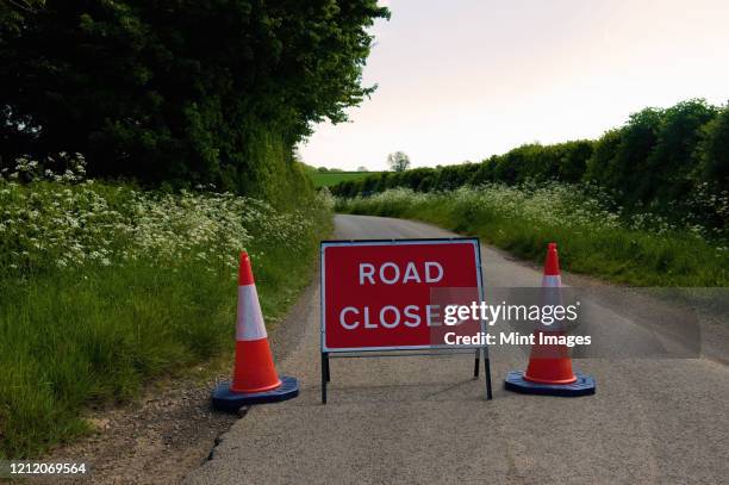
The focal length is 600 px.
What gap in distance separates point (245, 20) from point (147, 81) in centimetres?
233

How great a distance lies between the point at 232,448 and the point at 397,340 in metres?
1.69

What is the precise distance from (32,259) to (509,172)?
91.7 ft

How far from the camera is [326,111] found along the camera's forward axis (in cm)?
2484

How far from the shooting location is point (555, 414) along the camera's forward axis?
444 centimetres

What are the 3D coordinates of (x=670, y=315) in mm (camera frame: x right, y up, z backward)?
(4042, -961, -7891)

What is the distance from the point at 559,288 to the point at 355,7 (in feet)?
43.4

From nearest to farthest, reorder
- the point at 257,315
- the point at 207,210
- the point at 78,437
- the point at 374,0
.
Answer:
the point at 78,437 → the point at 257,315 → the point at 207,210 → the point at 374,0

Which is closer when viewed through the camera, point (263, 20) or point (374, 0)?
point (263, 20)

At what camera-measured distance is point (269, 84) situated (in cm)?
1481

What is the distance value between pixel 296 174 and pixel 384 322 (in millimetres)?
21816

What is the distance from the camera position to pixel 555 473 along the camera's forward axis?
135 inches

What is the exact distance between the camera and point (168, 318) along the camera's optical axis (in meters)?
5.91

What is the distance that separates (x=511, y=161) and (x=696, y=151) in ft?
57.3

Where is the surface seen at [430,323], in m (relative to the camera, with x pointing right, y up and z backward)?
(0.56, -0.69, -5.07)

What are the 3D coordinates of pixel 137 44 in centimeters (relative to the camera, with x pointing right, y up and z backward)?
(-415, 361, -1090)

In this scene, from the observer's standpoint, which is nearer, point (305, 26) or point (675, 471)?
point (675, 471)

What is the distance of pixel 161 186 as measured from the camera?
1188 cm

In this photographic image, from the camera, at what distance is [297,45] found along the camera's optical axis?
1421 centimetres

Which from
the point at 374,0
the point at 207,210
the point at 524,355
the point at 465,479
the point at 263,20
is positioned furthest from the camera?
the point at 374,0

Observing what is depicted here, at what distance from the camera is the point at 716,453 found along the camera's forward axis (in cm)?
365

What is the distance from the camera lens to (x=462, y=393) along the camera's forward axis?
500 cm

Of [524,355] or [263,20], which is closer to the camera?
[524,355]
